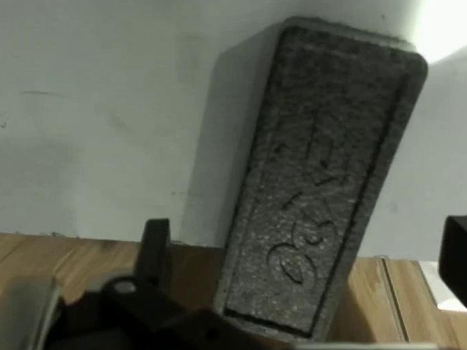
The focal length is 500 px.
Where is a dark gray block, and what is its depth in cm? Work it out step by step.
Location: (321, 178)
Edges: (276, 336), (359, 31)
Apparent span = √((359 - 276)² + (336 - 31)²) = 316 px
True span ≈ 12.4 cm
Distance = focal length × true span / apparent span = 500 × 12.4 / 316 = 19.6 cm
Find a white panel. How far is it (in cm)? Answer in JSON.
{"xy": [56, 110], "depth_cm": 22.1}
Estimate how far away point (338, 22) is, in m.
0.188
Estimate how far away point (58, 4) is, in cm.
20.5
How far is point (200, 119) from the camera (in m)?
0.210
